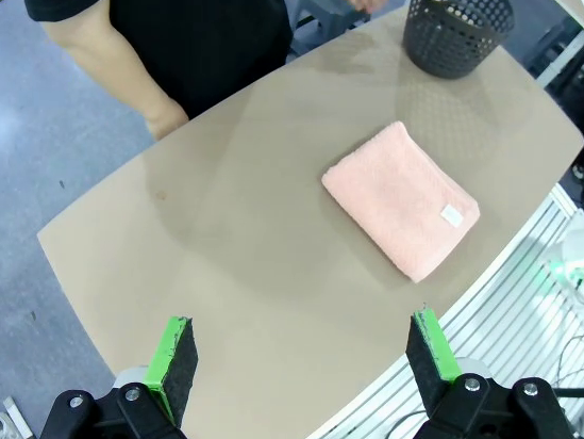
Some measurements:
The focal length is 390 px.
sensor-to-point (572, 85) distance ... 2.1 m
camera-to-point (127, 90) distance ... 0.6 m
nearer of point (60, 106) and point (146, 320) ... Point (146, 320)
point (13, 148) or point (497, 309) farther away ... Point (13, 148)
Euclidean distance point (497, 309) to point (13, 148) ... 2.2 m
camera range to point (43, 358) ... 1.4 m
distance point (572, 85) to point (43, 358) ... 3.5 m
